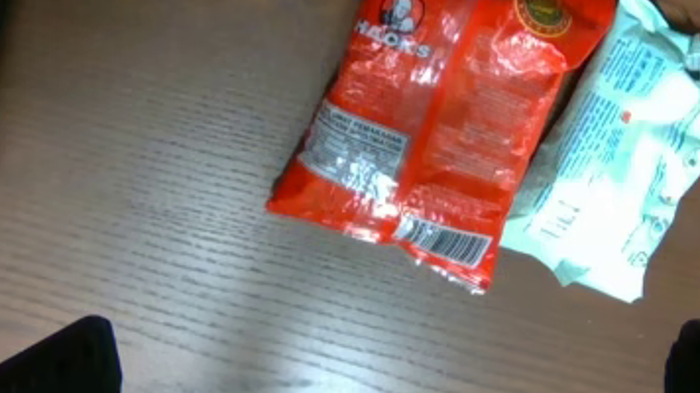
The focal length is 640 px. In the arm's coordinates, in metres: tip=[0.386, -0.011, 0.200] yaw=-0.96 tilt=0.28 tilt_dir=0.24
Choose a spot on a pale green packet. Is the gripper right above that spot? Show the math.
Pale green packet: at (661, 109)
Spot straight below the gripper: (341, 127)
Offset right in the picture: about 0.142 m
Offset up in the picture: about 0.006 m
Picture right, in the arm's axes = (cos(yaw), sin(yaw)) = (cos(-0.96), sin(-0.96)) = (0.574, -0.819)
Picture up, in the arm's axes = (-sin(yaw), cos(yaw)) = (0.819, 0.574)
Move = offset right * picture right + offset up * picture up = 0.142 * (0.574, -0.819) + 0.006 * (0.819, 0.574) = (0.086, -0.113) m
Target = tip + move = (0.386, -0.011) + (0.086, -0.113) = (0.472, -0.124) m
Distance to move = sqrt(0.086^2 + (-0.113)^2) = 0.142 m
Lined up (within 0.02 m)? 0.142 >= 0.02, so no
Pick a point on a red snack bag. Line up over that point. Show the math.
Red snack bag: at (486, 12)
Spot straight below the gripper: (341, 127)
Offset right in the picture: about 0.059 m
Offset up in the picture: about 0.048 m
Picture right, in the arm's axes = (cos(yaw), sin(yaw)) = (cos(-0.96), sin(-0.96)) = (0.574, -0.819)
Picture up, in the arm's axes = (-sin(yaw), cos(yaw)) = (0.819, 0.574)
Move = offset right * picture right + offset up * picture up = 0.059 * (0.574, -0.819) + 0.048 * (0.819, 0.574) = (0.073, -0.021) m
Target = tip + move = (0.386, -0.011) + (0.073, -0.021) = (0.459, -0.032) m
Distance to move = sqrt(0.073^2 + (-0.021)^2) = 0.076 m
Lined up already (within 0.02 m)? 0.076 >= 0.02, so no
